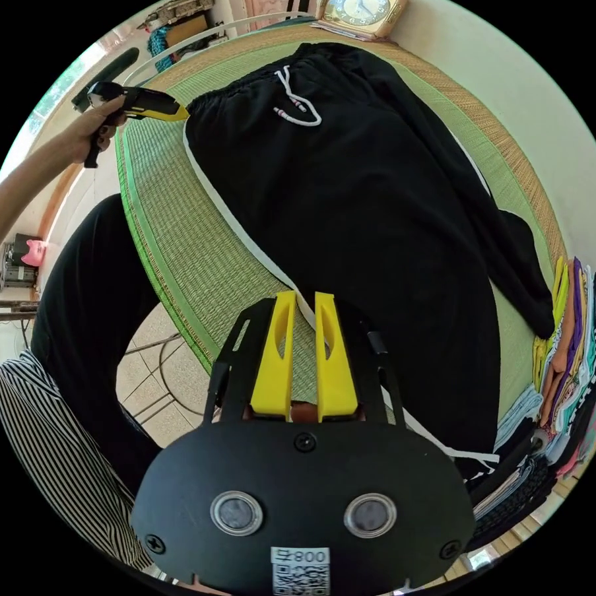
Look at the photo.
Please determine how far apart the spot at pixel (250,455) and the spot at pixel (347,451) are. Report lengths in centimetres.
about 2.7cm

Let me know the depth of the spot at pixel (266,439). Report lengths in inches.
about 1.7in

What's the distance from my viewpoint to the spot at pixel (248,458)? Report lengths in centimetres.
about 3.9cm

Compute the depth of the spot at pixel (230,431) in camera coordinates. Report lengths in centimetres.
about 4.6cm

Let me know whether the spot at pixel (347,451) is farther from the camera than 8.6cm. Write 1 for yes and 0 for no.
0

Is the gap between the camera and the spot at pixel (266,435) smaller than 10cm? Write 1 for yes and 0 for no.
1

